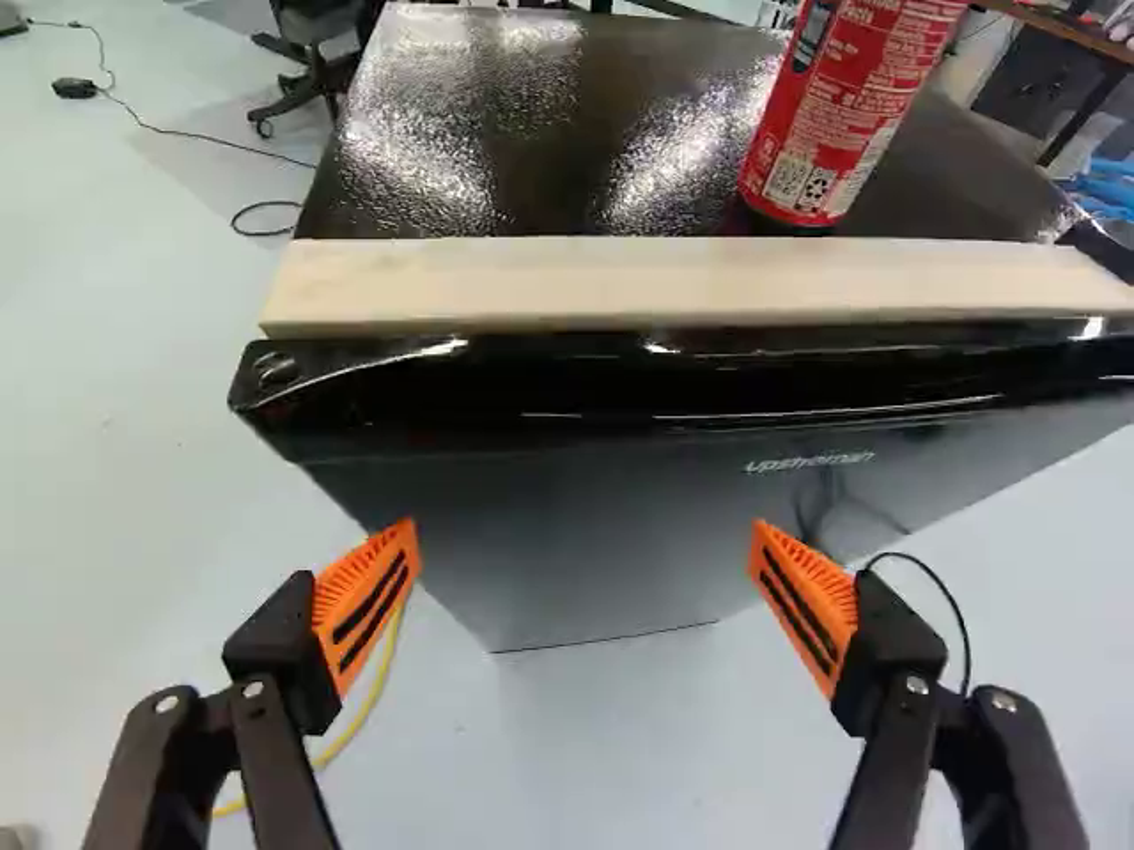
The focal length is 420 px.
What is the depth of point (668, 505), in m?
0.254
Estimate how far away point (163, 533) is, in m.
0.835
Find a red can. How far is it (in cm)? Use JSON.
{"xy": [860, 57], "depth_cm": 15.3}
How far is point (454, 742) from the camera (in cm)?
71.4
